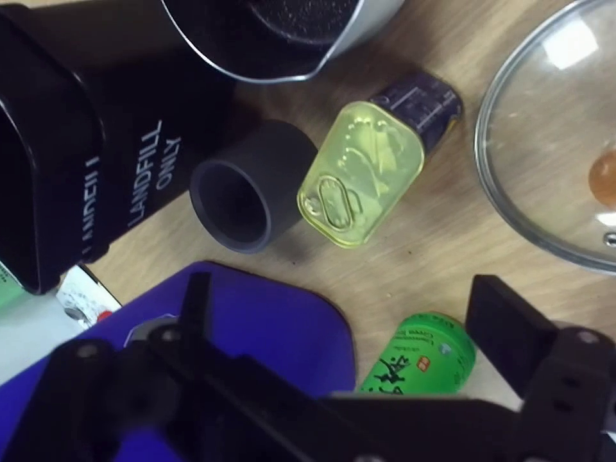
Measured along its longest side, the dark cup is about 0.12 metres.
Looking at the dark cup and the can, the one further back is the dark cup.
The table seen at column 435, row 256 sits 0.37 metres from the camera.
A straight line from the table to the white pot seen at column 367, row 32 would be 0.18 metres long.
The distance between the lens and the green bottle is 0.35 metres.
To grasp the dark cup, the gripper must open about 0.08 metres.
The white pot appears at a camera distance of 0.28 metres.
